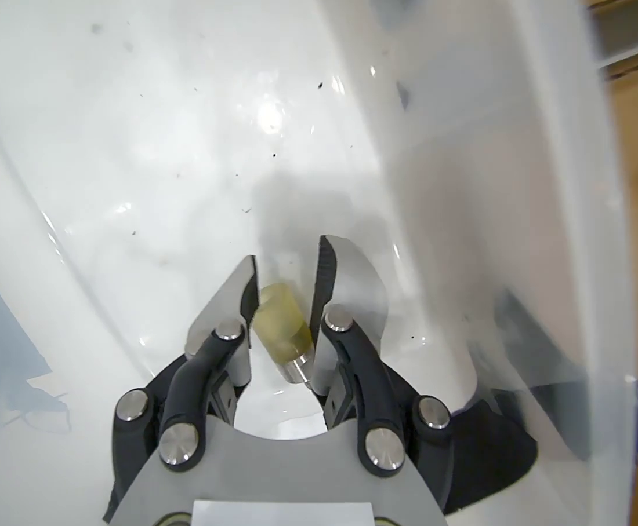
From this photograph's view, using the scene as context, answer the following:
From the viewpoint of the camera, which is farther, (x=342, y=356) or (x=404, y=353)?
(x=404, y=353)

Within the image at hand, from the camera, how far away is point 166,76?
117mm

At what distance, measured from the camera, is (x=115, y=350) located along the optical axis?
16.6cm

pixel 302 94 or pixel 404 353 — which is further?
pixel 404 353

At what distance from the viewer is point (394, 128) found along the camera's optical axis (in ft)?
0.41

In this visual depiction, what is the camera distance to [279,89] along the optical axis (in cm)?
11.9

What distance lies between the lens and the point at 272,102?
12.1 cm

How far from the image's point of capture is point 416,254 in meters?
0.14

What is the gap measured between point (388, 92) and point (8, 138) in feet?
0.64

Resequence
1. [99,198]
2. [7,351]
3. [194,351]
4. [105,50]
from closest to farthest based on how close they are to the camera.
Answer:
[194,351] → [105,50] → [99,198] → [7,351]

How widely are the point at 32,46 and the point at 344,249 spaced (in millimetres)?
179

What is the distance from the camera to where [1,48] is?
0.358ft

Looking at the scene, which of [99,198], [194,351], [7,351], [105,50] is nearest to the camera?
[194,351]

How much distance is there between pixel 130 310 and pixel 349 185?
145 mm

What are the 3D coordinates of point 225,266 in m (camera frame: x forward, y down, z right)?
(0.146, 0.003, -0.053)

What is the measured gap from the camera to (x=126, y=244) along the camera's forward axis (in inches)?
5.62

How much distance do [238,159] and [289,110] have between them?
0.03m

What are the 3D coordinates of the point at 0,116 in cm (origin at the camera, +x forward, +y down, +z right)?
(12.0, -7.9, -16.9)

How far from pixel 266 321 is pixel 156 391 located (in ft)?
0.20

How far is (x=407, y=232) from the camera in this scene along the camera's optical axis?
140mm

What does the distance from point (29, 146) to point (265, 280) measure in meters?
0.14

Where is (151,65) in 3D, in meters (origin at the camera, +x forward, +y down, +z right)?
(0.115, -0.091, -0.078)

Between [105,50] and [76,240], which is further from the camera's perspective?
[76,240]
